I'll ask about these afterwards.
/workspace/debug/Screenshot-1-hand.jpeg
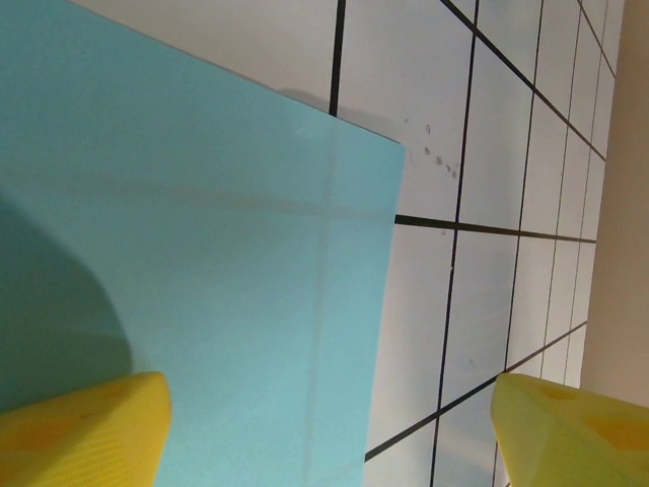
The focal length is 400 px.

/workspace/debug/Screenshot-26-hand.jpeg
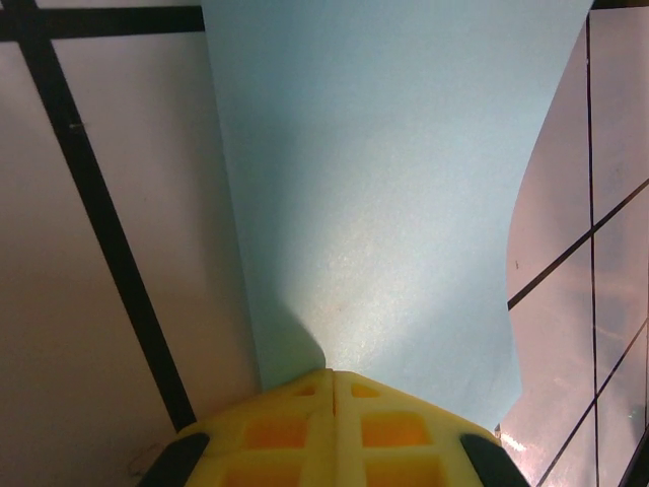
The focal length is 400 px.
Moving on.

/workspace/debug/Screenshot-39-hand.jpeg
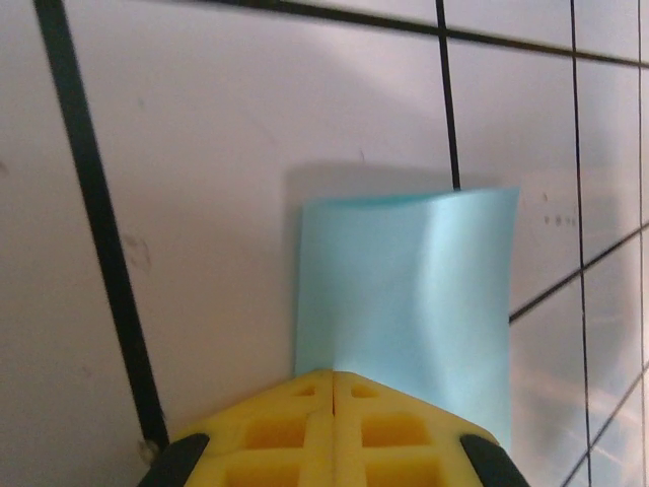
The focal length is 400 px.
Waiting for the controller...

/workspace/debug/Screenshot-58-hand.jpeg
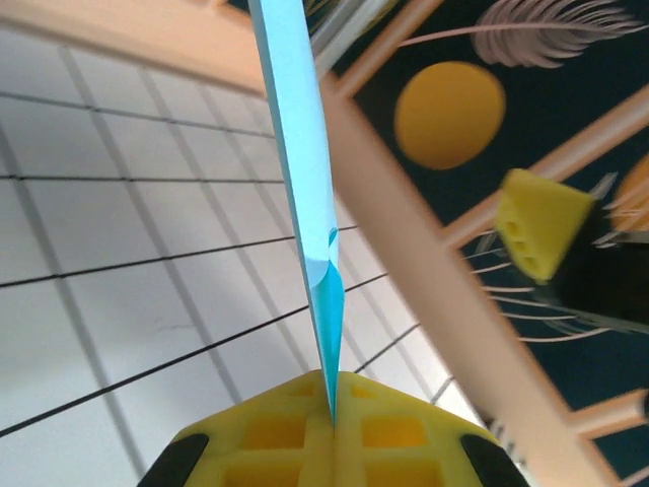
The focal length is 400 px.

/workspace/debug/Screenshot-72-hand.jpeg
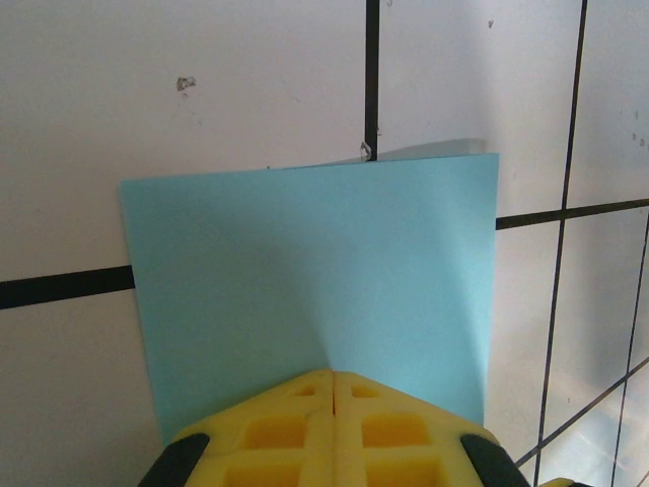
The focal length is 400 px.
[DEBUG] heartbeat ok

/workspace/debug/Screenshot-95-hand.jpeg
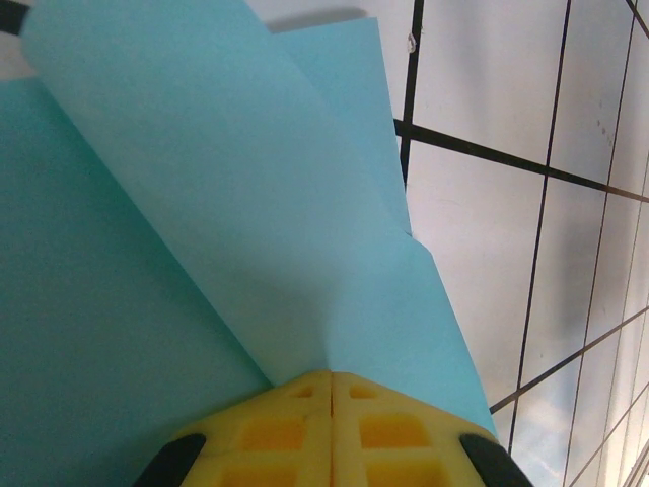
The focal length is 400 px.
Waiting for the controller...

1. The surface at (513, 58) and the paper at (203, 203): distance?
approx. 5 inches
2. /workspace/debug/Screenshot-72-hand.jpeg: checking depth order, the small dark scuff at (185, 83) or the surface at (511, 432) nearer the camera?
the small dark scuff at (185, 83)
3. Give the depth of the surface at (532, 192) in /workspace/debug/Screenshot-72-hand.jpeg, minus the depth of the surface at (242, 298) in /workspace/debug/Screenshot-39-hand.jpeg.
2 inches
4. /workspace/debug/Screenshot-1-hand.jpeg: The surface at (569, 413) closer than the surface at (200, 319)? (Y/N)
Y
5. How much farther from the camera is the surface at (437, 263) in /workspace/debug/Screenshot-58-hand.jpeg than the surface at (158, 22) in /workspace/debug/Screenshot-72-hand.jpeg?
26 inches
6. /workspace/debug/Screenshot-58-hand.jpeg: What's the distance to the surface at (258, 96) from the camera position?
approx. 30 inches
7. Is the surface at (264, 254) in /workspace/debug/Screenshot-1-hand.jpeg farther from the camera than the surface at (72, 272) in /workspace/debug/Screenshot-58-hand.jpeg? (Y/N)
N
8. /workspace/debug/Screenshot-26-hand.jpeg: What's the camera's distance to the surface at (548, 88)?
approx. 6 inches
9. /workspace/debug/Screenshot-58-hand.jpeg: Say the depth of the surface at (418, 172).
approx. 28 inches
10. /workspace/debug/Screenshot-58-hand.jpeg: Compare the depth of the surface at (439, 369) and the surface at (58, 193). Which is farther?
the surface at (439, 369)
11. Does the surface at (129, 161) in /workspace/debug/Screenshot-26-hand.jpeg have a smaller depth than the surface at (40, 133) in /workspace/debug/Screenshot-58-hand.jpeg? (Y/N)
Y
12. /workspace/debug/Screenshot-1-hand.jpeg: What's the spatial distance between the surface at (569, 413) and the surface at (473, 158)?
approx. 7 inches
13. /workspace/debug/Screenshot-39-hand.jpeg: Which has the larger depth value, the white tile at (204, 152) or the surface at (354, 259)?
the surface at (354, 259)
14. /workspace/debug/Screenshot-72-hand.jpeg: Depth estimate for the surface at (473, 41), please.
approx. 4 inches
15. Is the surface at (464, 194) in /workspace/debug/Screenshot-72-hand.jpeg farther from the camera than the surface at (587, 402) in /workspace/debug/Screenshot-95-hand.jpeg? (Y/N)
N
